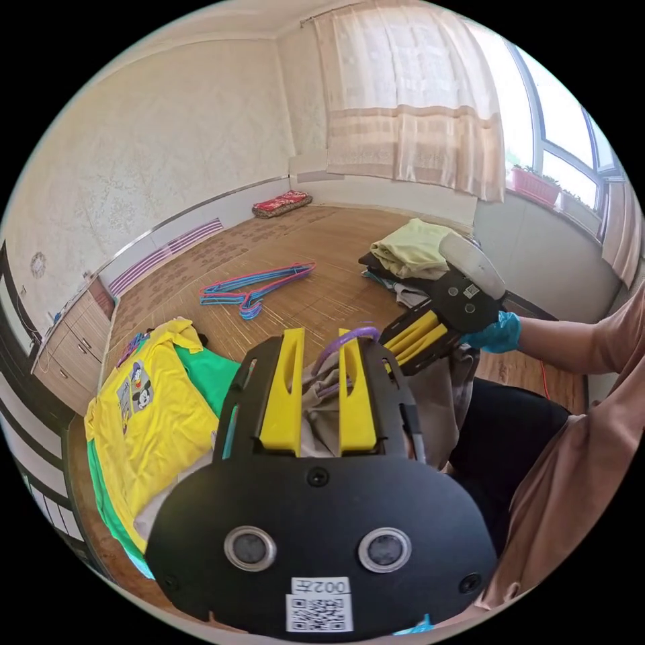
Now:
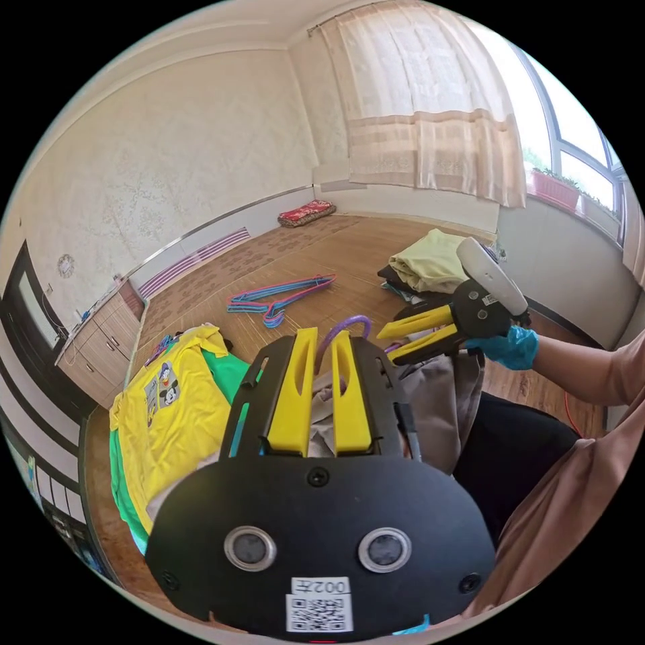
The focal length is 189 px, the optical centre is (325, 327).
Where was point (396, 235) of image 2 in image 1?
[374, 225]
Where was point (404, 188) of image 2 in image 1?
[382, 180]
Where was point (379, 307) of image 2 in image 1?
[362, 295]
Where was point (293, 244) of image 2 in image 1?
[268, 235]
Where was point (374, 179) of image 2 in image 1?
[352, 170]
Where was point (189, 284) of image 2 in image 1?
[159, 278]
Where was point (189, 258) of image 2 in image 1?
[160, 251]
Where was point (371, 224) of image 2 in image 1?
[348, 215]
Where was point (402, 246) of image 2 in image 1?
[381, 235]
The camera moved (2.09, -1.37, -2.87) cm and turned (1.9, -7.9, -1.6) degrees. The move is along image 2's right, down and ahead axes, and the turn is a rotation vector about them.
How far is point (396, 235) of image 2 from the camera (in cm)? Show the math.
In image 1: (374, 225)
Lens distortion: too large to triangulate
Estimated depth ≈ 106.2 cm
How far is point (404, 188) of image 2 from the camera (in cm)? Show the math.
In image 1: (382, 180)
Lens distortion: too large to triangulate
Estimated depth ≈ 122.8 cm
